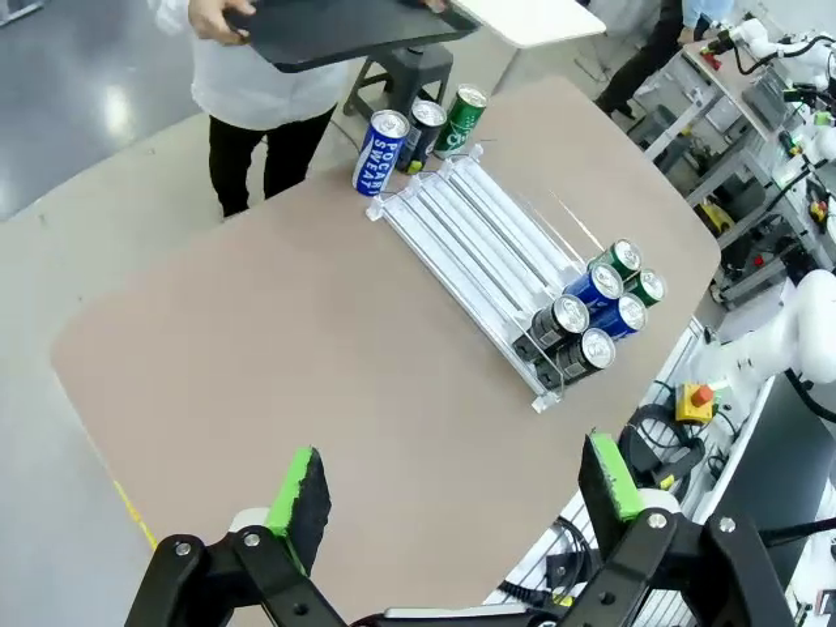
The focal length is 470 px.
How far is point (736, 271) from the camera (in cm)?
227.1
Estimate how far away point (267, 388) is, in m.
0.54
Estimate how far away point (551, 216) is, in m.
0.79
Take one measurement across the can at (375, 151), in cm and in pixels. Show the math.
True size ≈ 5.0 cm
Endpoints: (362, 146), (396, 159)
Apparent size = sqrt((396 - 362)^2 + (159 - 146)^2) = 36 px
